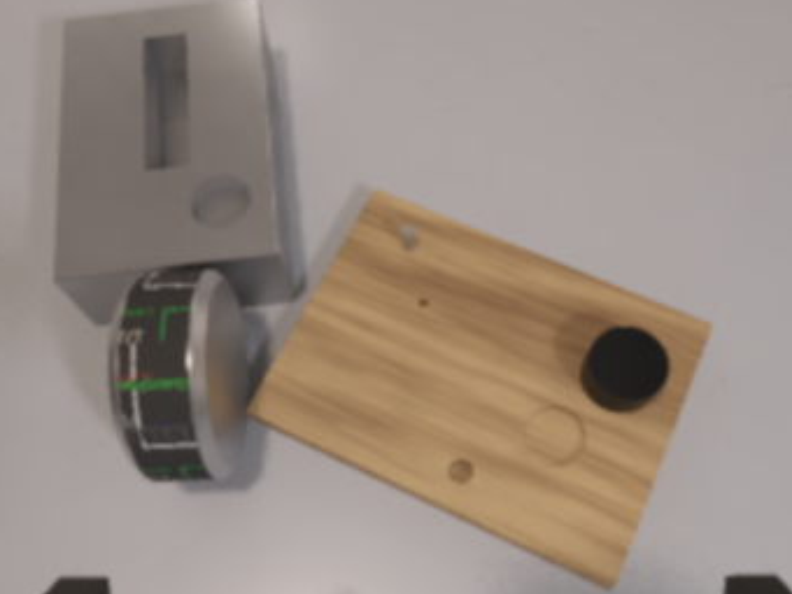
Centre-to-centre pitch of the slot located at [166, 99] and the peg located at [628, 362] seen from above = 9.5 inches
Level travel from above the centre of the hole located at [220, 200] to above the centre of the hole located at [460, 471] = 6.1 inches
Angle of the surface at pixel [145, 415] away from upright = 50 deg
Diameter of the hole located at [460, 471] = 0.4 inches
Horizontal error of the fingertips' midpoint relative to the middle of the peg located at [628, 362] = 5.6 inches
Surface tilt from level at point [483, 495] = 0 deg
